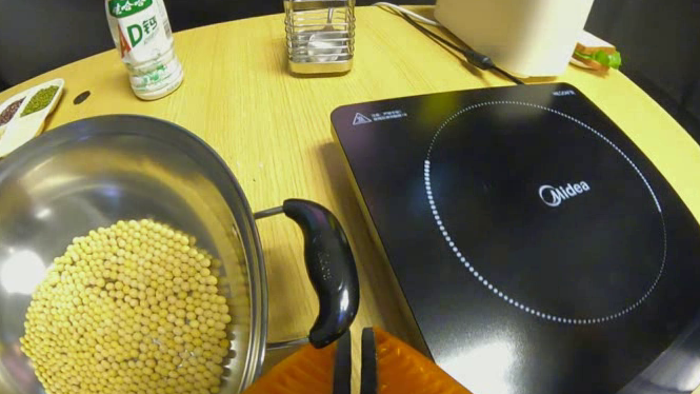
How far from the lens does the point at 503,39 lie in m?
0.323

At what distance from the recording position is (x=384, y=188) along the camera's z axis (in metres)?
0.197

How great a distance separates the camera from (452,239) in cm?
17.6

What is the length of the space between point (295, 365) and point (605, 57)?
560 mm

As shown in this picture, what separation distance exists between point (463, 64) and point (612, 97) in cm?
22.6

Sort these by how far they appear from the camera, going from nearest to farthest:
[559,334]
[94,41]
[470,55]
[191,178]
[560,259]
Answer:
[559,334] → [560,259] → [191,178] → [470,55] → [94,41]

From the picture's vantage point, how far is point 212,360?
0.547 feet

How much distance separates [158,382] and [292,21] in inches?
15.53

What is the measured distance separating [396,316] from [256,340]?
3.89 inches

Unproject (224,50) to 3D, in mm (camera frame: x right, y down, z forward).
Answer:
(-178, -232, 408)

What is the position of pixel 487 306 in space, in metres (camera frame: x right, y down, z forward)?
(0.069, 0.064, 0.153)

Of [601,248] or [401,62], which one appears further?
[401,62]

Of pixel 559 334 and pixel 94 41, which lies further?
pixel 94 41

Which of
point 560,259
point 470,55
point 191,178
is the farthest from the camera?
point 470,55

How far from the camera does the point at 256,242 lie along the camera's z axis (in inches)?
5.81

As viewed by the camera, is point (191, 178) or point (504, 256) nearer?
point (504, 256)

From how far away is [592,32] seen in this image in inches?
19.51

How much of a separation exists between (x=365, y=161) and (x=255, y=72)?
0.813 ft

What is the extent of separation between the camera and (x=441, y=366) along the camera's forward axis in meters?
0.136

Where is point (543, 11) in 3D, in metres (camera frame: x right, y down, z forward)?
(0.208, -0.221, 0.263)

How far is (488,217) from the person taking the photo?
0.183 meters

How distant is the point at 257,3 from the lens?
20.55 inches

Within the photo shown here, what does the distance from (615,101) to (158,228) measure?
544 millimetres
